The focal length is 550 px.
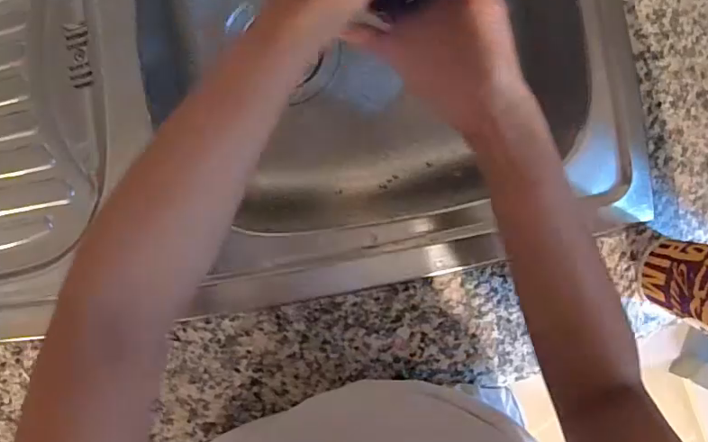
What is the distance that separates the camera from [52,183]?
1.316 feet

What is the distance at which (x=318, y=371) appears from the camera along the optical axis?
1.406 feet

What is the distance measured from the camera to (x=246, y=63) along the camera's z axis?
25.3 centimetres

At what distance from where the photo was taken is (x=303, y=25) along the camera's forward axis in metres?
0.255

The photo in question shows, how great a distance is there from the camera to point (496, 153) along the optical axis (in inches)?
12.45

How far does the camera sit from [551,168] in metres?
0.311

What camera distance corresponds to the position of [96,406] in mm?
221

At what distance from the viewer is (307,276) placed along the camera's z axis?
1.388ft
